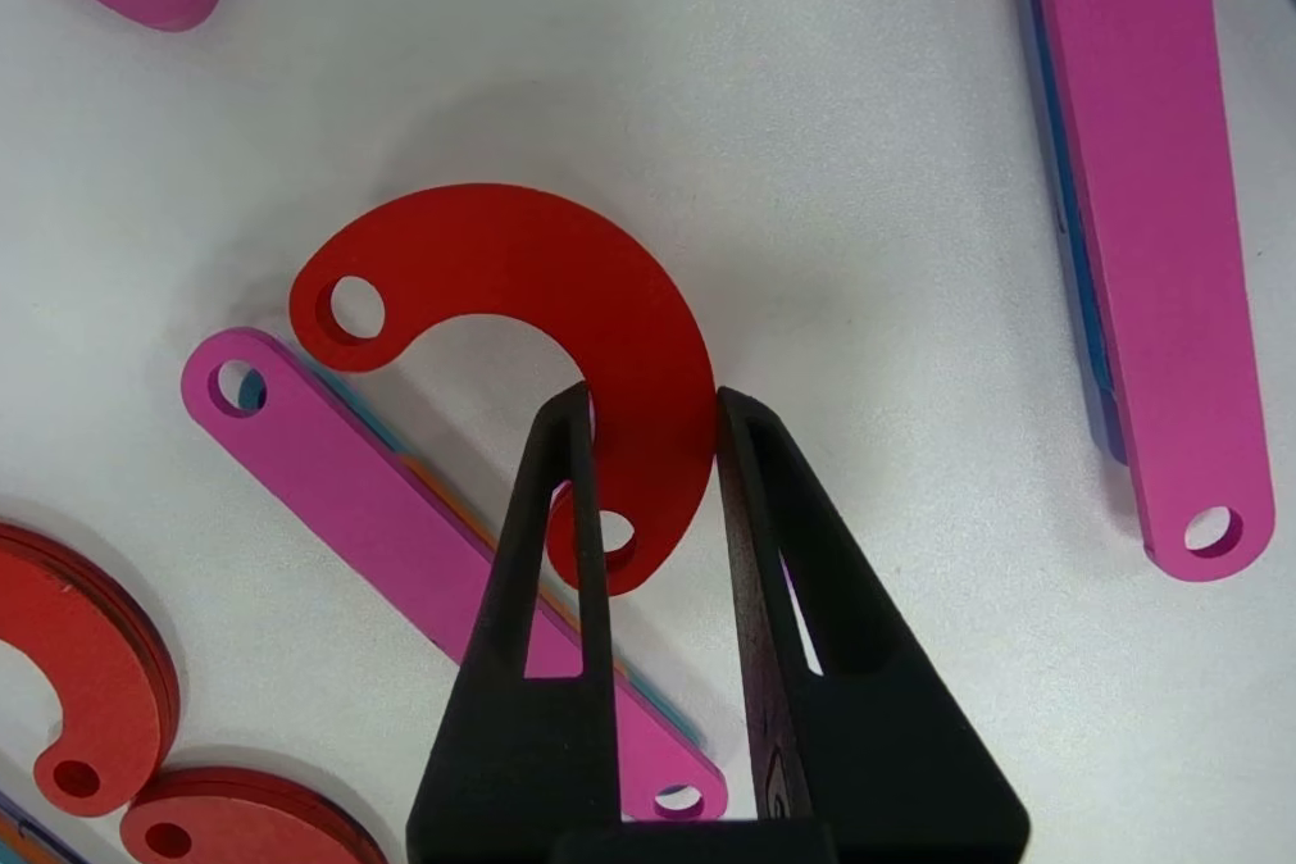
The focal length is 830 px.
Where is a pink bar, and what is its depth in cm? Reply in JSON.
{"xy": [1136, 44], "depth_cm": 11.3}
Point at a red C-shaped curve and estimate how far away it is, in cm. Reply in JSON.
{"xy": [469, 249], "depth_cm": 12.0}
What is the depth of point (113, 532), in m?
0.157
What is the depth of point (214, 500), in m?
0.154
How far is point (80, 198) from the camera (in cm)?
13.6
